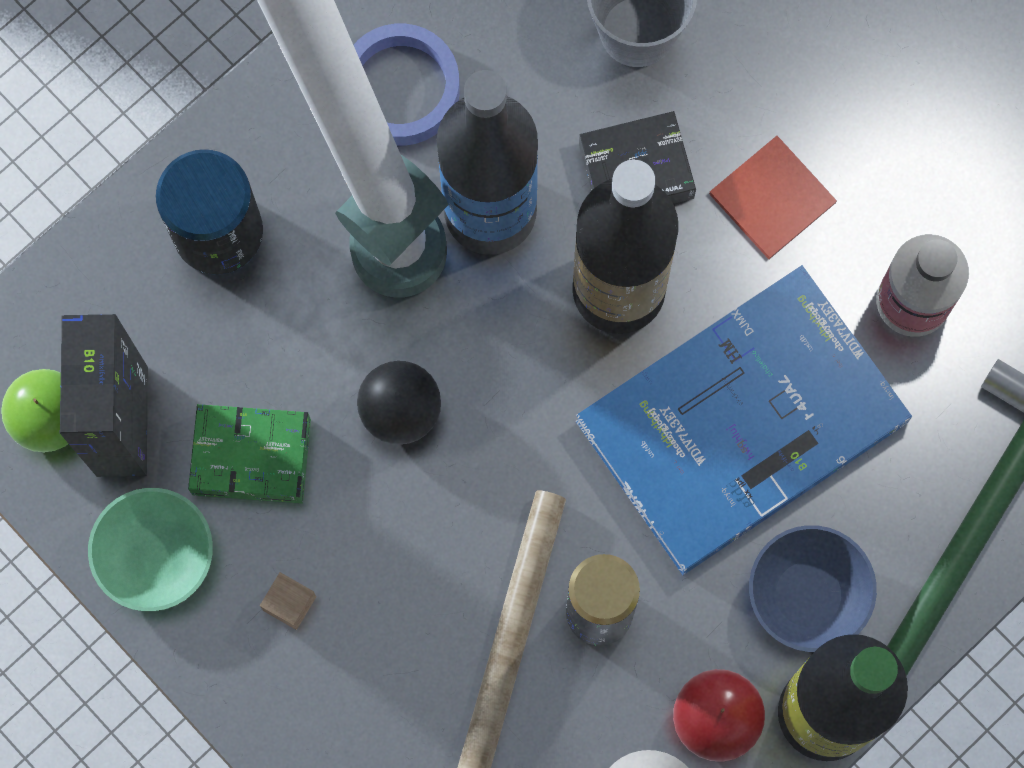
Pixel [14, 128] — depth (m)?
2.98 m
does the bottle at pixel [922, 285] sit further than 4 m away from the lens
Nope
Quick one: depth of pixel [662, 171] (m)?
2.16 m
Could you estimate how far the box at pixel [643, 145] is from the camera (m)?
2.16 m
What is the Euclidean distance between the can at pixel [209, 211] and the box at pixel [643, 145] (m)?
0.36 m
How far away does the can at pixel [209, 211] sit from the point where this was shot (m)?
2.07 m
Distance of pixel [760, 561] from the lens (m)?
2.08 m
